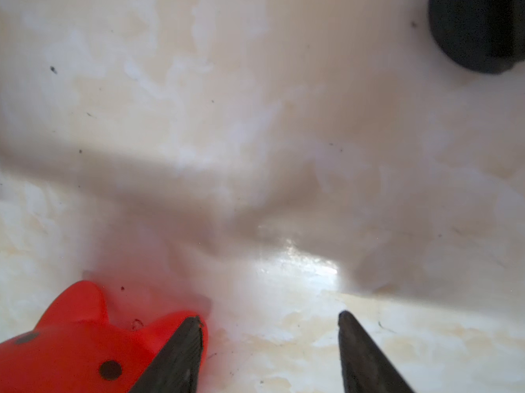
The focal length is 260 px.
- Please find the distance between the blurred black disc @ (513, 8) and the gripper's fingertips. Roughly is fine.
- 11 cm
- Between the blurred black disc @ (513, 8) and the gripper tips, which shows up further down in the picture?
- the gripper tips
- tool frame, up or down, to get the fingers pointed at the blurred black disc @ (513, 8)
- up
